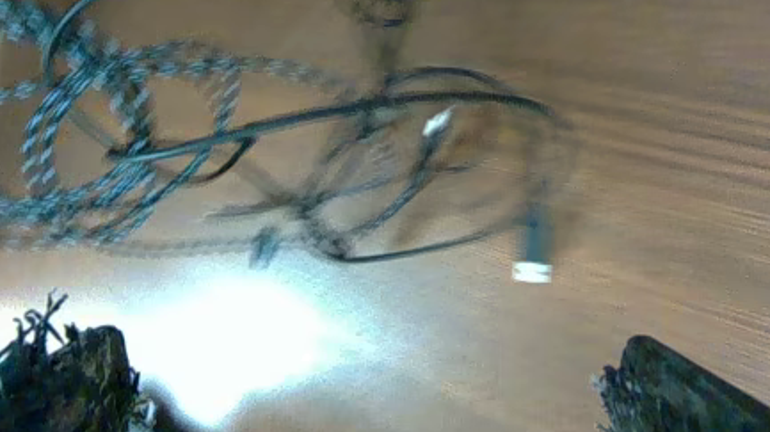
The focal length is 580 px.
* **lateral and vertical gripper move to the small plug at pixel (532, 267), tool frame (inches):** right 4 / down 5
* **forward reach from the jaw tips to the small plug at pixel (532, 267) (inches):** 9
